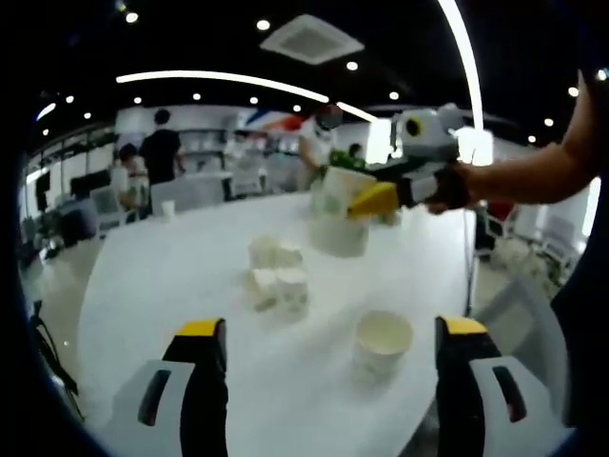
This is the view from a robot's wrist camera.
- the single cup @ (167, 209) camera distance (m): 0.774
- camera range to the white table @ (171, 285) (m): 0.366
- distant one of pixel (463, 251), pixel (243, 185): pixel (243, 185)
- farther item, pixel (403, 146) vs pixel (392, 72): pixel (392, 72)
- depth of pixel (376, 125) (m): 5.757
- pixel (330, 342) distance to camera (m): 0.292
